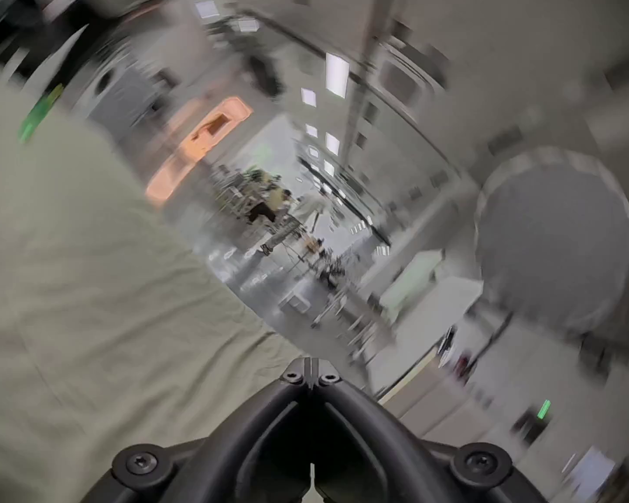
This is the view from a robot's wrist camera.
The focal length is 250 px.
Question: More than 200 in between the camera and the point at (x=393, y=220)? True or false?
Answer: True.

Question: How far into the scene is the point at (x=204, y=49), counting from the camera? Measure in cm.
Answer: Looks like 448.2 cm.

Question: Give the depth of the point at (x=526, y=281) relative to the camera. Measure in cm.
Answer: The depth is 85.4 cm.

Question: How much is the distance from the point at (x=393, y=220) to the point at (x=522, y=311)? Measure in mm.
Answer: Roughly 6329 mm.

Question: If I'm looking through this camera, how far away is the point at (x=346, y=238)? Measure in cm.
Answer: That's 698.9 cm.

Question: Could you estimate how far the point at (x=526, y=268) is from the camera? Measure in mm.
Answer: About 855 mm.

